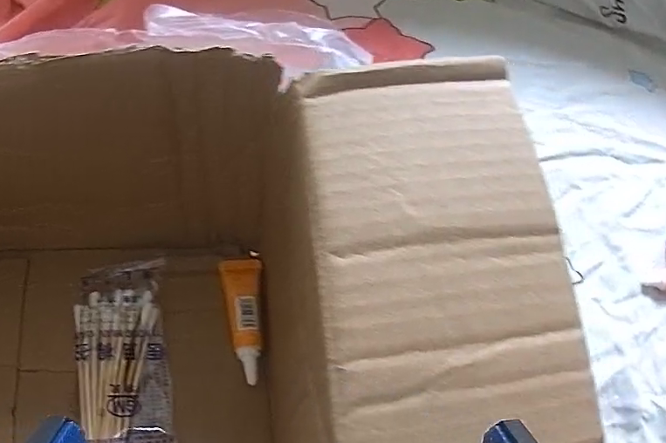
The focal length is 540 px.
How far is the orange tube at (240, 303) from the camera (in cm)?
31.6
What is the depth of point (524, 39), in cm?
43.8
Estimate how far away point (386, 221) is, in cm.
15.9
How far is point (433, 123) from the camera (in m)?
0.171
